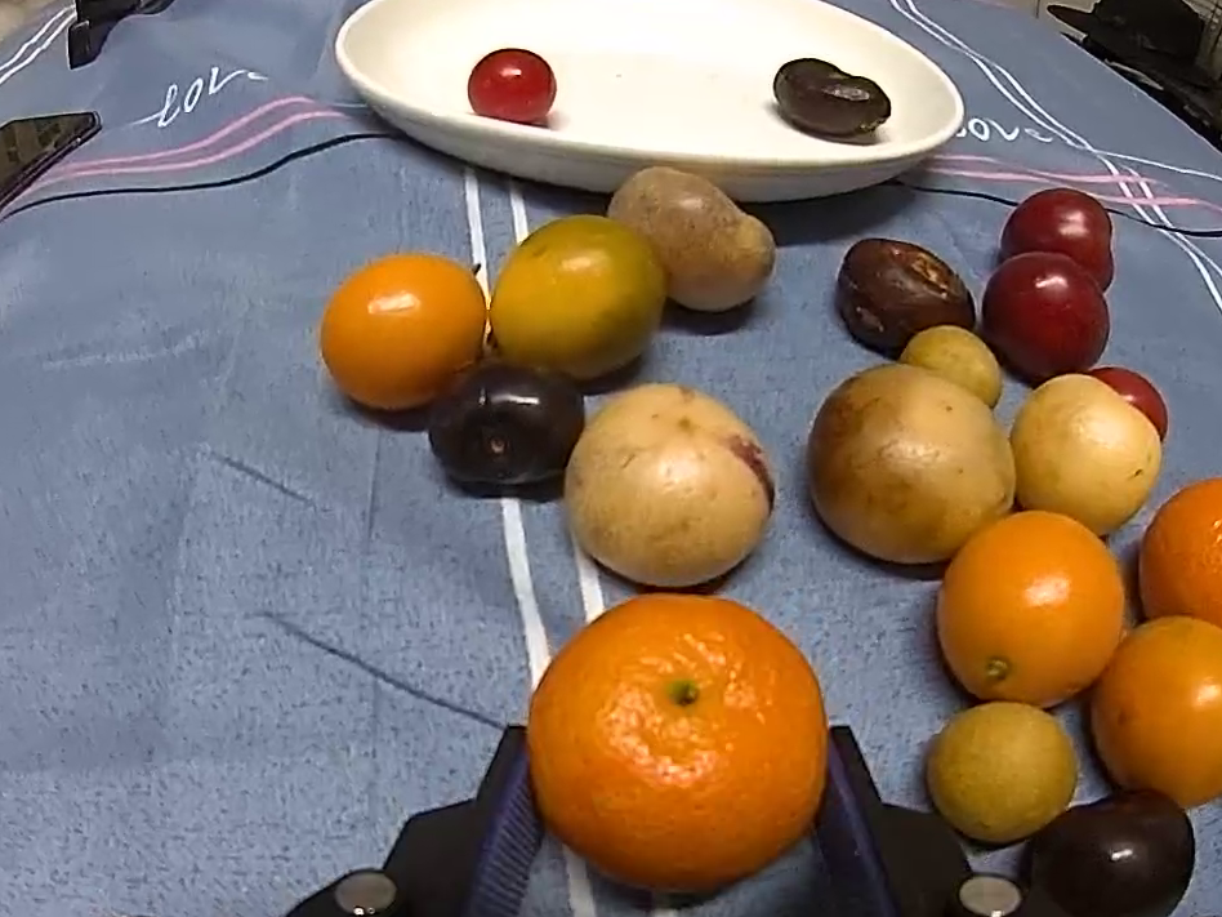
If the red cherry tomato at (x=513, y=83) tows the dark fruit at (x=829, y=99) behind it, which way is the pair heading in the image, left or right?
left
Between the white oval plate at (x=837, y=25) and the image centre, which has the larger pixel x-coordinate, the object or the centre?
the object
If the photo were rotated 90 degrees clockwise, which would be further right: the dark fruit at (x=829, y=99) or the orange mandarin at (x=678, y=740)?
the dark fruit
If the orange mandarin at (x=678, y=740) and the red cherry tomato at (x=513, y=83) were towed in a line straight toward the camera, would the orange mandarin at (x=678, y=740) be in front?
yes
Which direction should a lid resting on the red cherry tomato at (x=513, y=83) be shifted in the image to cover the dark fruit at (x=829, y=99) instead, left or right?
right
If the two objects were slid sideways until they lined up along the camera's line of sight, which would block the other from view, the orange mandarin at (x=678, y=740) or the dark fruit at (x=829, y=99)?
the orange mandarin
